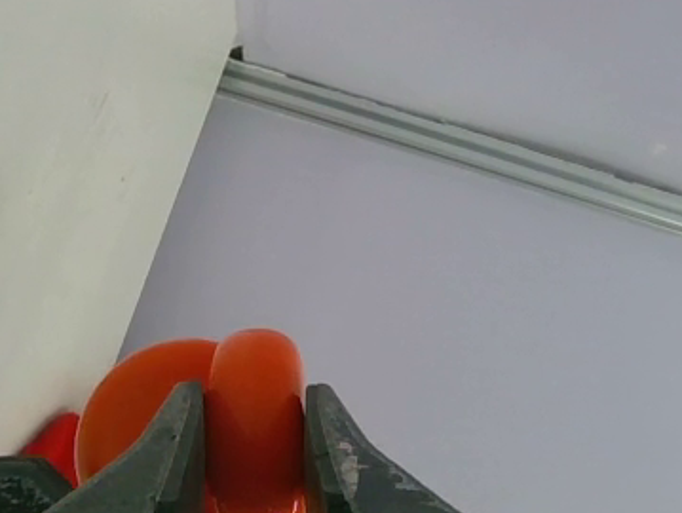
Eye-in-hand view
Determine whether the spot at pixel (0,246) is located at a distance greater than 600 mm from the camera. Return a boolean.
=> False
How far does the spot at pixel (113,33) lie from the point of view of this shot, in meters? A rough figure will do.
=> Somewhere near 0.43 m.
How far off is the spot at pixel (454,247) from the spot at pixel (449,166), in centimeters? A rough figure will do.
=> The distance is about 9 cm.
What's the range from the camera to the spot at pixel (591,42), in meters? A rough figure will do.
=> Approximately 0.64 m.
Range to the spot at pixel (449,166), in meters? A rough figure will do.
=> The depth is 0.83 m.
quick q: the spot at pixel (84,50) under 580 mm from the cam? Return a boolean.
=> True
